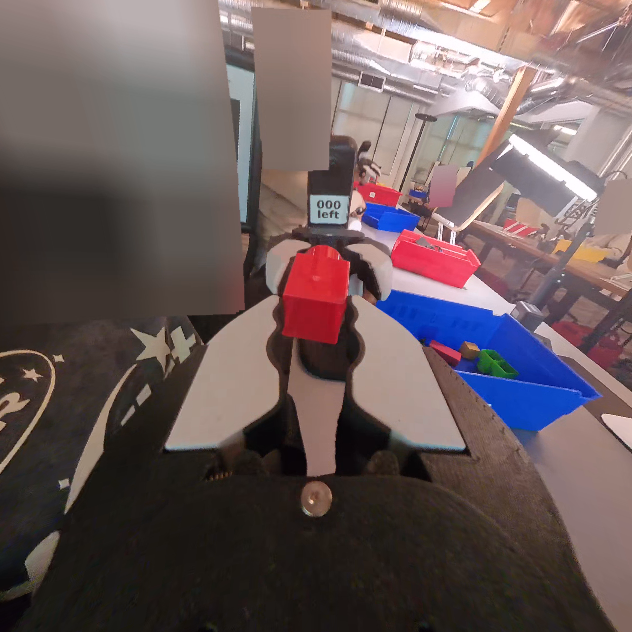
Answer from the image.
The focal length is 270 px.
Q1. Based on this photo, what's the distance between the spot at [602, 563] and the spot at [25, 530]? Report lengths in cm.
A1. 51.2 centimeters

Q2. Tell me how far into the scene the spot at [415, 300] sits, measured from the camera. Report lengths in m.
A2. 0.513 meters

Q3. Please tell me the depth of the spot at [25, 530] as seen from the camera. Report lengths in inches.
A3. 6.5 inches

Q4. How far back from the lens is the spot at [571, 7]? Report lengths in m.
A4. 3.434 meters

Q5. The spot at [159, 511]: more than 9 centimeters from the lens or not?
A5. no

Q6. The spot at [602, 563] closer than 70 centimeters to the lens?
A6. yes

